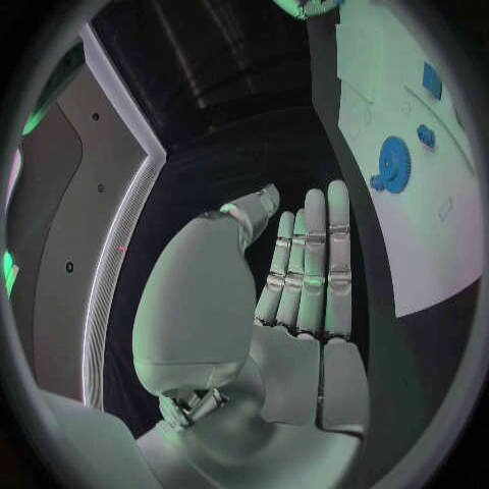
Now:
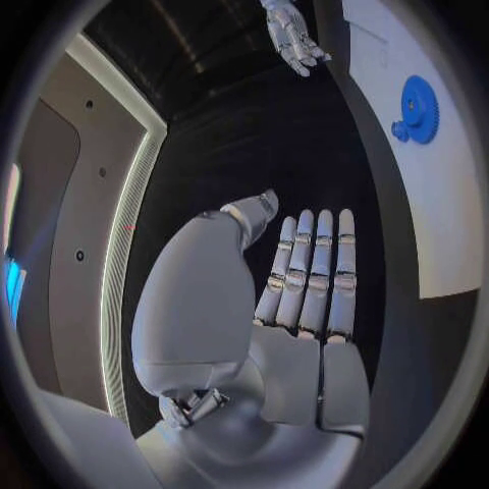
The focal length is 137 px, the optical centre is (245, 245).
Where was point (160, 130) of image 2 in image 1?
[160, 157]
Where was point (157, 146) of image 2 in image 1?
[155, 172]
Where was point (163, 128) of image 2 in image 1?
[163, 156]
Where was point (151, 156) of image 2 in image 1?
[149, 181]
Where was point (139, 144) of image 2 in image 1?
[138, 166]
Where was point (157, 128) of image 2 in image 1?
[157, 155]
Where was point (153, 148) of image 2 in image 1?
[151, 173]
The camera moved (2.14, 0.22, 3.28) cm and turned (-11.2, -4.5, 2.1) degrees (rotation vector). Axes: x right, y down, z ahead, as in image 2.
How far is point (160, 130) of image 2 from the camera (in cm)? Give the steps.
Same point in image 1: (160, 157)
Lens distortion: too large to triangulate
Depth by eye ≈ 130.2 cm
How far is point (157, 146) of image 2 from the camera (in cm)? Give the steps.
Same point in image 1: (155, 172)
Lens distortion: too large to triangulate
Depth by eye ≈ 134.0 cm
